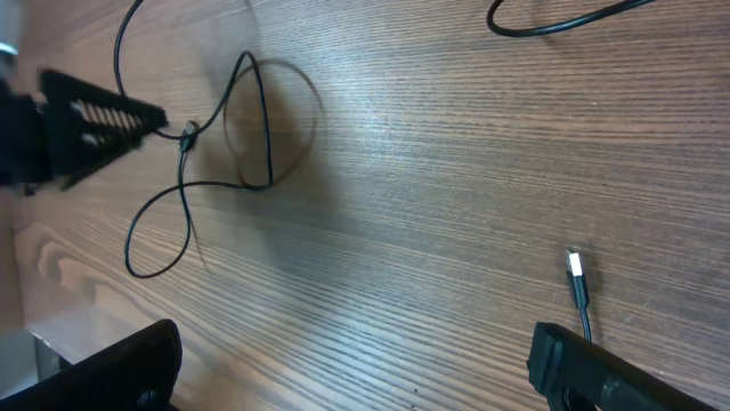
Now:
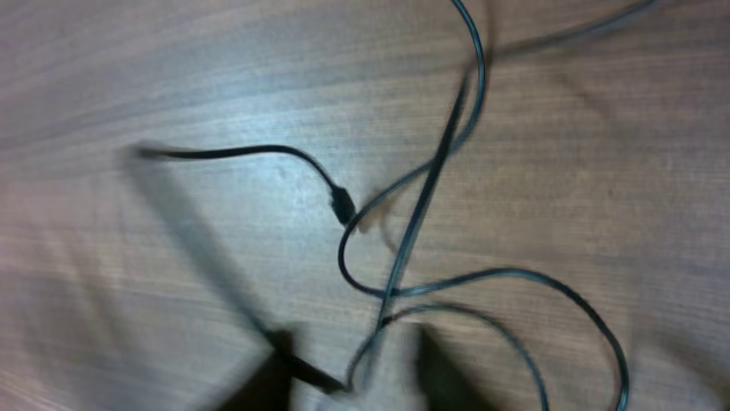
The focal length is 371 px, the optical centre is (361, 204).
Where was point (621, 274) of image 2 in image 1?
out of view
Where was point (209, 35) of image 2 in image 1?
out of view
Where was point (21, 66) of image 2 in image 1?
out of view
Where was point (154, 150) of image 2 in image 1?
out of view
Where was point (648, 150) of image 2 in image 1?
out of view
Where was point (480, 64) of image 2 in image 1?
out of view
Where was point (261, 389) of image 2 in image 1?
on the gripper
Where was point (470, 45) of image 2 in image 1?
out of view
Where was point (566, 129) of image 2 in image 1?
out of view
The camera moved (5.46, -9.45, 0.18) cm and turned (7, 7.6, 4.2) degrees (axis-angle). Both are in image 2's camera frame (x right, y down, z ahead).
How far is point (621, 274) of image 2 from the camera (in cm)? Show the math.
Match in image 1: out of view, so can't triangulate
Depth ≈ 17.8 cm
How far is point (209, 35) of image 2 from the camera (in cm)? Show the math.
Match in image 1: out of view, so can't triangulate
Depth ≈ 27.7 cm
